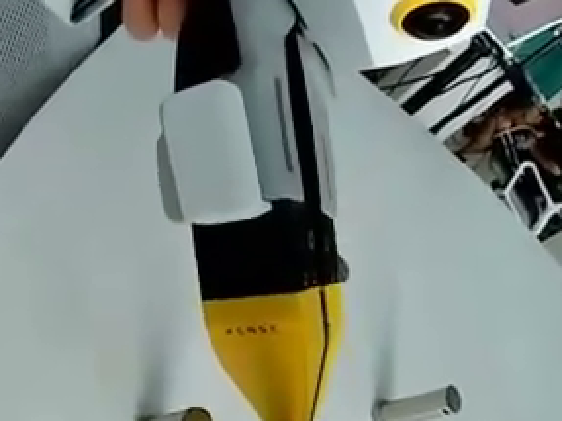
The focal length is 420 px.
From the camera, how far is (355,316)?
0.31m

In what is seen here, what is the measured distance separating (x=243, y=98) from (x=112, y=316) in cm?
16.4

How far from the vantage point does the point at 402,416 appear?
0.26m

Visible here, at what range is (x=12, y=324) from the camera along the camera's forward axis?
170 millimetres

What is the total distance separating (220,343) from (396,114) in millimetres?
543

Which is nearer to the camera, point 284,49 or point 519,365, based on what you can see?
point 284,49

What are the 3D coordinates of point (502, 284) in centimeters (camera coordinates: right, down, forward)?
(31.5, 9.8, 52.4)

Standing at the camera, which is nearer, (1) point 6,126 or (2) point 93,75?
(1) point 6,126

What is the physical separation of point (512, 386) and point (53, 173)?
518 millimetres

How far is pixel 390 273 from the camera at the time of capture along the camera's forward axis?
37.2 centimetres

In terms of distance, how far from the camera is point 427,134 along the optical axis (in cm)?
62.0

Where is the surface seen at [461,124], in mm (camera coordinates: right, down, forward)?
(950, -478, 2037)

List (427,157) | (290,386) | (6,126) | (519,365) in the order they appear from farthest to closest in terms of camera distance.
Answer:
1. (427,157)
2. (519,365)
3. (6,126)
4. (290,386)

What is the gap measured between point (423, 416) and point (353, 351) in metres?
0.07

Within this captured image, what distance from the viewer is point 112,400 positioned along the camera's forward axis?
181 mm

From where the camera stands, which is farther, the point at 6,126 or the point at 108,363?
the point at 6,126

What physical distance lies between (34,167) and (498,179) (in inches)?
94.22

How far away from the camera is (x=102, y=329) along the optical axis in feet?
0.65

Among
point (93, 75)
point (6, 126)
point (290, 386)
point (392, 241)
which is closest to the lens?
point (290, 386)

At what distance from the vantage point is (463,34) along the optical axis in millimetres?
122

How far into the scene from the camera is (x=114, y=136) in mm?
269

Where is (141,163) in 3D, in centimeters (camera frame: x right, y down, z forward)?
(-9.4, -3.4, 27.1)

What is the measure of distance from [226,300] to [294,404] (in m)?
0.03
